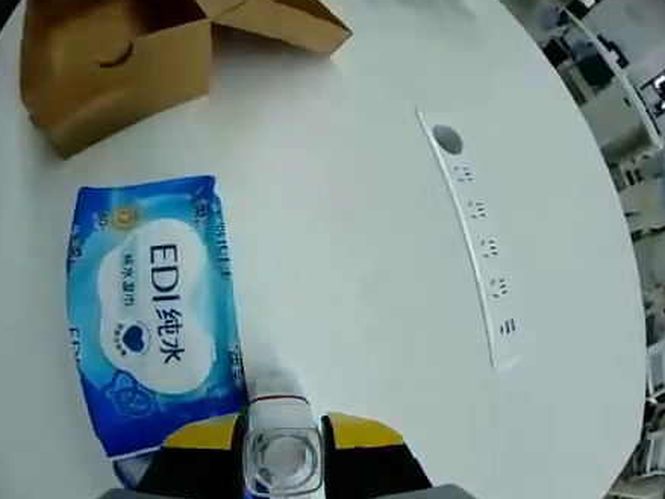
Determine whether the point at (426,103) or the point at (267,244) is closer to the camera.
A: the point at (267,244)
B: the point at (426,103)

A

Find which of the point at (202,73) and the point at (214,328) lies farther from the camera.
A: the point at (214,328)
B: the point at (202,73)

B

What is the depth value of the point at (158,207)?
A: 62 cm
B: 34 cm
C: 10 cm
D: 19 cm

D

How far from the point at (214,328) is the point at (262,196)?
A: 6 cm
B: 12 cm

B

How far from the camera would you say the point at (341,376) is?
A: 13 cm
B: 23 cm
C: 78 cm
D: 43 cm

B

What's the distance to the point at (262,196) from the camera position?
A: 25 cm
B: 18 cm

A

